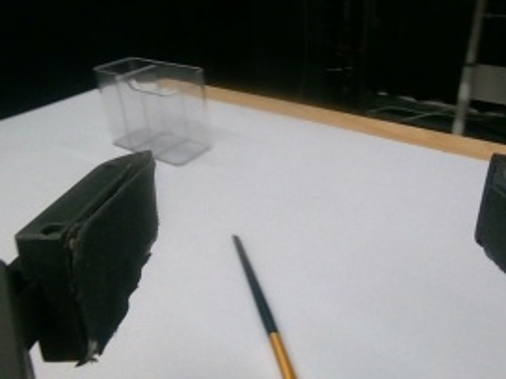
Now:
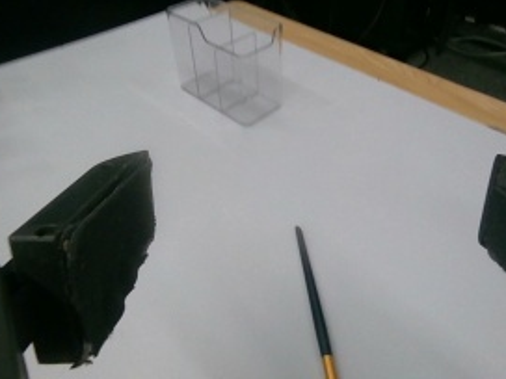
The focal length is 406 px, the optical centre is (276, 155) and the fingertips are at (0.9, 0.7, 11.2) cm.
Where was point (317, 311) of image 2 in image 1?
[262, 303]
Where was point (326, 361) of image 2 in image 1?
[273, 339]
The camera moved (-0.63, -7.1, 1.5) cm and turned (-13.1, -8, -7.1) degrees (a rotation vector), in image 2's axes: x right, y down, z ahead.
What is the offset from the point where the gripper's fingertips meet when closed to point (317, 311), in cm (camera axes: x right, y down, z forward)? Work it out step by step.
In image 1: (262, 303)
Lens distortion: small
Corrected for the turn = (262, 303) rotated by (13.1, 8, 7.1) degrees = (306, 205)
Shift in y = 205 − 311 = -106 px
Pixels from centre = 205 − 155 = 50 px
Depth = (focal length × move down − pixels from centre × move ahead) / shift = (406 × (-7.1) − 50 × 1.5) / (-106) = (-2882.6 − 75) / (-106) = -2957.6 / (-106) = 27.9 cm
Right of the camera = (x − centre x) × depth / focal length = (317 − 276) × 27.9 / 406 = 2.8 cm
Down from the camera = (y − centre y) × depth / focal length = (311 − 155) × 27.9 / 406 = 10.7 cm
Offset = (right, down, depth) − fingertips = (2.8, 10.7, 27.9) − (0.9, 0.7, 11.2) = (1.9, 10.0, 16.7) cm
If I closed now, would that point be between the fingertips? no
